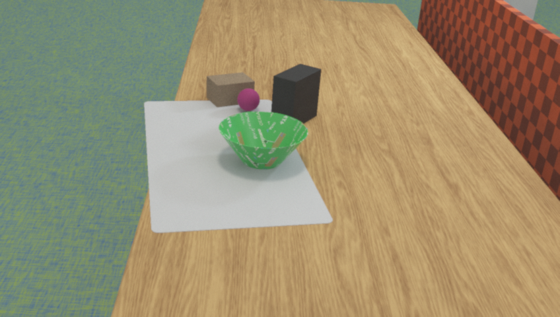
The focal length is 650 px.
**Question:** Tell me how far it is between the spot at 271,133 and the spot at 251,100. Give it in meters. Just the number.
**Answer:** 0.14

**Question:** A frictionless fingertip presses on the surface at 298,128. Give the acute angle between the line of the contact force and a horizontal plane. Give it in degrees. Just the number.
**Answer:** 34

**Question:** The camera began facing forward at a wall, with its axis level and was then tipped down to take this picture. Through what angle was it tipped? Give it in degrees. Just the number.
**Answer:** 26

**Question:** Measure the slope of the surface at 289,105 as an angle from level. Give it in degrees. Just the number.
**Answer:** 90

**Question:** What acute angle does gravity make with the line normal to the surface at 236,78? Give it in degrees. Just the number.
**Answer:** 0

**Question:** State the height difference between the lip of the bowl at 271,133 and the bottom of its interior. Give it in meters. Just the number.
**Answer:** 0.05

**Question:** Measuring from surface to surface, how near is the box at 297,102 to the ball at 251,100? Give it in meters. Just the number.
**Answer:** 0.05

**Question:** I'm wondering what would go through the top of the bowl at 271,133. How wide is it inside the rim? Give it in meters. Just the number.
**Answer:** 0.13

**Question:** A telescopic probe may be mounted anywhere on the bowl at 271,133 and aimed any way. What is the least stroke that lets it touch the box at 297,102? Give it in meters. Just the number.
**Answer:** 0.06

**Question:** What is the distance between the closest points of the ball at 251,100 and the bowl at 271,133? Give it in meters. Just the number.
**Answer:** 0.12

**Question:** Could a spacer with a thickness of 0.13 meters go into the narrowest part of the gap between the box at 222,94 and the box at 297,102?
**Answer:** No

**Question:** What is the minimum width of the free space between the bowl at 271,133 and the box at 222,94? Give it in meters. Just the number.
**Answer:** 0.15

